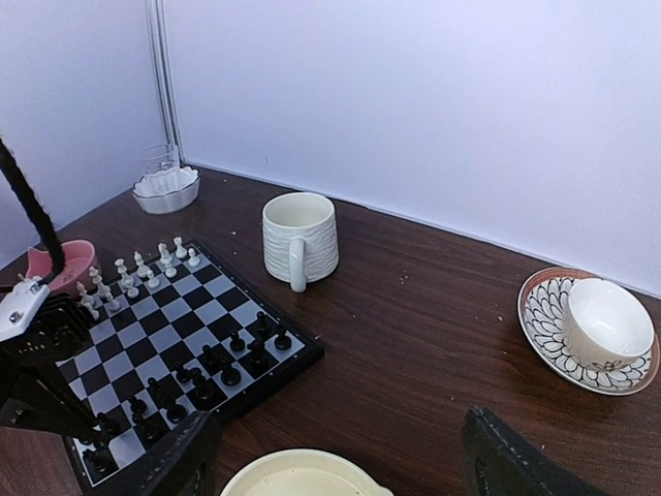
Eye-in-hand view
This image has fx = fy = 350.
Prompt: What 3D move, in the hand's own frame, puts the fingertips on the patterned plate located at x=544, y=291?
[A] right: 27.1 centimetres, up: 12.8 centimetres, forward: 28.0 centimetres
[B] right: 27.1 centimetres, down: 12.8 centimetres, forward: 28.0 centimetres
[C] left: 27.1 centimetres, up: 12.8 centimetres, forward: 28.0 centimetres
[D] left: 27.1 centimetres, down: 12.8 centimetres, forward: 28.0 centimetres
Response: B

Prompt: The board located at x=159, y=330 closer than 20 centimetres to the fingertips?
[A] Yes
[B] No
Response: B

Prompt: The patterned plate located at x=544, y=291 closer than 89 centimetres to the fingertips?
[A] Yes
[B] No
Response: A

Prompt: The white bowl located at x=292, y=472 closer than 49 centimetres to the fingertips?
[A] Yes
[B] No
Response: A

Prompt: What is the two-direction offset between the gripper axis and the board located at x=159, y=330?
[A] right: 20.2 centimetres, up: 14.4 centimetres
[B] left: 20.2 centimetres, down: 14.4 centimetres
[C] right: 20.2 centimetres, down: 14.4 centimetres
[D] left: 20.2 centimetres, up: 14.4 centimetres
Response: B

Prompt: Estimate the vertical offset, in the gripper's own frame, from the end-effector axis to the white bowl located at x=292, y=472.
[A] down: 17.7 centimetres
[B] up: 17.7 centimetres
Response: A

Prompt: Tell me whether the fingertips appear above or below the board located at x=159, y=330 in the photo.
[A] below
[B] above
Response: A

